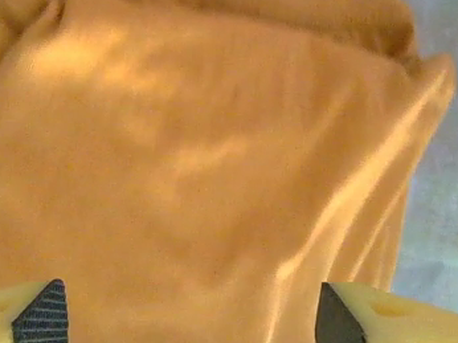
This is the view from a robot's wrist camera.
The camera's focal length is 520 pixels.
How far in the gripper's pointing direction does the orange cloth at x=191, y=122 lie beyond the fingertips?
7.7 cm
